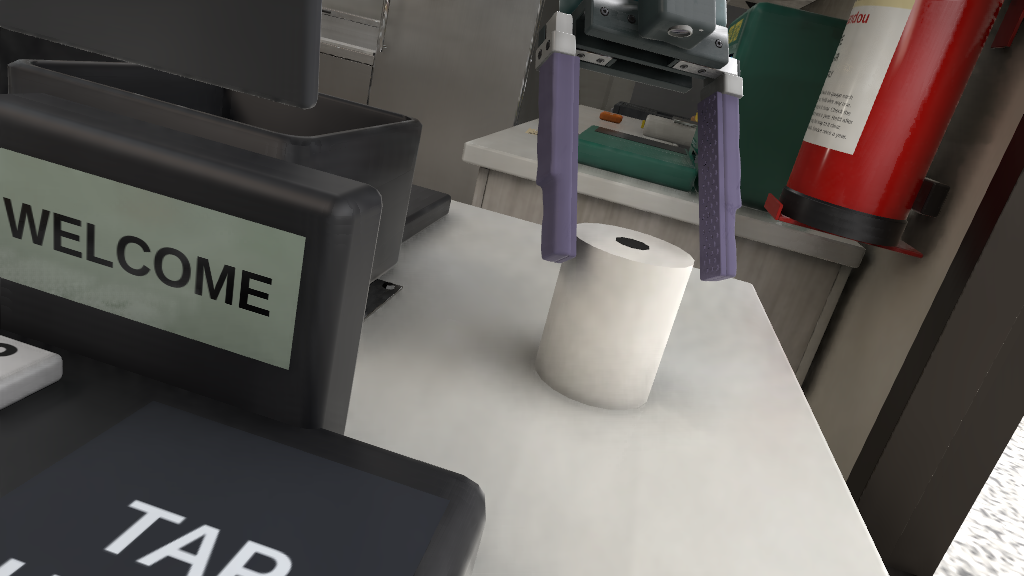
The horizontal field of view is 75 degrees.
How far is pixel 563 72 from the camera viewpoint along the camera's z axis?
1.039 feet

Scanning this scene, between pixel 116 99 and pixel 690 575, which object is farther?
pixel 116 99

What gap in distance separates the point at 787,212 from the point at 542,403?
0.630 meters

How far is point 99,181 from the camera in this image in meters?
0.183

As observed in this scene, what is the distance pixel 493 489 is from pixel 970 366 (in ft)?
2.249

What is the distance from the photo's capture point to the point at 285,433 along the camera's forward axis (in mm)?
190

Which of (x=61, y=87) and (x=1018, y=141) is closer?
(x=61, y=87)

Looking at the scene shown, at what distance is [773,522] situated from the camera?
275mm

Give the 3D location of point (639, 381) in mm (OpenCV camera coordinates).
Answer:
(64, 47, 333)

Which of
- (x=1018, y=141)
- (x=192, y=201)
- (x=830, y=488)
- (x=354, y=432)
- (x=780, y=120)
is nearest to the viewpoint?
(x=192, y=201)

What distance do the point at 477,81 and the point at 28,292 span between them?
2.993 meters

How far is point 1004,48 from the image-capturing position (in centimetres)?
76.8

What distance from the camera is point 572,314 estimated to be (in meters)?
0.326

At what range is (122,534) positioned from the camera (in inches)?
5.67

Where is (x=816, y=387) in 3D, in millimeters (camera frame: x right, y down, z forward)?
(477, 156, 1041)

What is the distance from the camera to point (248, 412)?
0.642 ft

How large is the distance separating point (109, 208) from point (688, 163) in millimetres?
1036

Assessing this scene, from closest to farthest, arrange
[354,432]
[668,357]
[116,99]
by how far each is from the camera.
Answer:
[354,432]
[116,99]
[668,357]

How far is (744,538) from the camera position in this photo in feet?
0.854

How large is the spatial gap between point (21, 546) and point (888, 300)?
95.3cm

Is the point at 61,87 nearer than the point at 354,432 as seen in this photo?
No

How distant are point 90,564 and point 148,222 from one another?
0.090 m

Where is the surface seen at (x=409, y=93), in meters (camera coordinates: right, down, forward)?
(-0.481, -0.914, 3.120)
